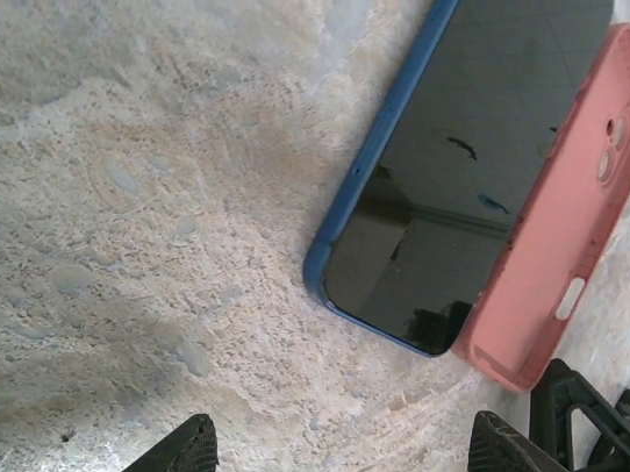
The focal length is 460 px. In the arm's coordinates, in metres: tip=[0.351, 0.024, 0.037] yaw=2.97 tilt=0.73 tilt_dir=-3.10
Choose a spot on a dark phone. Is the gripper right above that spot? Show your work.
Dark phone: at (409, 243)
Spot straight below the gripper: (261, 378)
Offset right in the image ≈ 0.046 m
Offset up in the image ≈ 0.029 m
Image right, in the arm's axes = (cos(yaw), sin(yaw)) = (cos(2.97), sin(2.97)) = (-0.985, 0.171)
Image up, in the arm's axes = (-sin(yaw), cos(yaw)) = (-0.171, -0.985)
Move = offset right × image right + offset up × image up = 0.046 × (-0.985, 0.171) + 0.029 × (-0.171, -0.985) = (-0.050, -0.021) m
Target = tip + move = (0.351, 0.024) + (-0.050, -0.021) = (0.301, 0.003) m
Length of the move = √((-0.050)² + (-0.021)²) = 0.054 m
Lined up (within 0.02 m)? 0.054 ≥ 0.02, so no
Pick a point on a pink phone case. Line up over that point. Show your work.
Pink phone case: at (509, 336)
Spot straight below the gripper: (261, 378)
Offset right in the image ≈ 0.119 m
Offset up in the image ≈ -0.026 m, ignoring height (the point only appears above the landing spot because of the viewpoint)
Image right, in the arm's axes = (cos(yaw), sin(yaw)) = (cos(2.97), sin(2.97)) = (-0.985, 0.171)
Image up, in the arm's axes = (-sin(yaw), cos(yaw)) = (-0.171, -0.985)
Move = offset right × image right + offset up × image up = 0.119 × (-0.985, 0.171) + (-0.026) × (-0.171, -0.985) = (-0.113, 0.046) m
Target = tip + move = (0.351, 0.024) + (-0.113, 0.046) = (0.238, 0.070) m
Length of the move = √((-0.113)² + 0.046²) = 0.122 m
Lined up before moving (within 0.02 m)? 0.122 ≥ 0.02, so no
